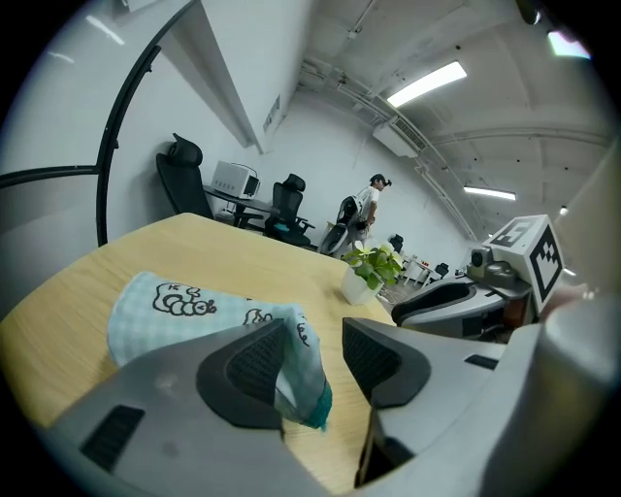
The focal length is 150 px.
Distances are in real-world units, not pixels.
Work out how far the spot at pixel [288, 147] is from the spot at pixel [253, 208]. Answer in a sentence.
The spot at pixel [288, 147] and the spot at pixel [253, 208] are 2.13 meters apart.
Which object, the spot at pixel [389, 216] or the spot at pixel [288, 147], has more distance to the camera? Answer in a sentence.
Between the spot at pixel [389, 216] and the spot at pixel [288, 147], the one lying at greater depth is the spot at pixel [389, 216].
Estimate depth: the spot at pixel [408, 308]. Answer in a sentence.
The distance from the camera to the spot at pixel [408, 308] is 0.13 meters.
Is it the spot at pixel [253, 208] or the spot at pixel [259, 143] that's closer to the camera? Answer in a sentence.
Of the spot at pixel [253, 208] and the spot at pixel [259, 143], the lower depth value goes to the spot at pixel [253, 208].
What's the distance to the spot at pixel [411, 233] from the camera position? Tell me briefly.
The depth of the spot at pixel [411, 233] is 3.72 meters.
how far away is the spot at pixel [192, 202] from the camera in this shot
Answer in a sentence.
The spot at pixel [192, 202] is at a depth of 0.72 meters.
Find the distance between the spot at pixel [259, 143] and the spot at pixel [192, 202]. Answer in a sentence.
Taking depth into account, the spot at pixel [259, 143] and the spot at pixel [192, 202] are 1.67 meters apart.
